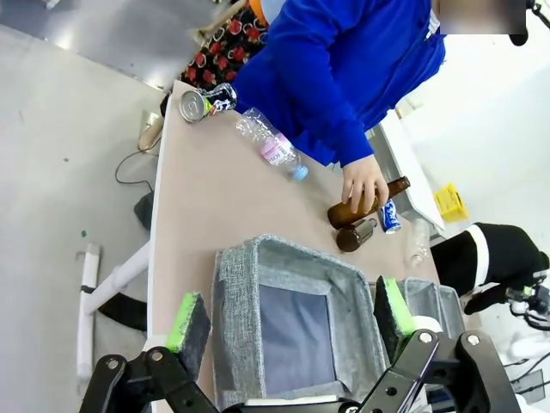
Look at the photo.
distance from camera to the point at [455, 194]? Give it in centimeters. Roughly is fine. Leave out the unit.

225

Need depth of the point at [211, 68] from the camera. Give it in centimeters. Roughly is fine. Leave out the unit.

110

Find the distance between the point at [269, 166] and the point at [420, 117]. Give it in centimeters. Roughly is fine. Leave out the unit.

225

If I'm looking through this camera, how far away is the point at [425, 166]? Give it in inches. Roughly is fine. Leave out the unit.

99

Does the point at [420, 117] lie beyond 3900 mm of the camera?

Nope.

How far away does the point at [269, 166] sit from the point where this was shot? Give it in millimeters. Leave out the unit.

598

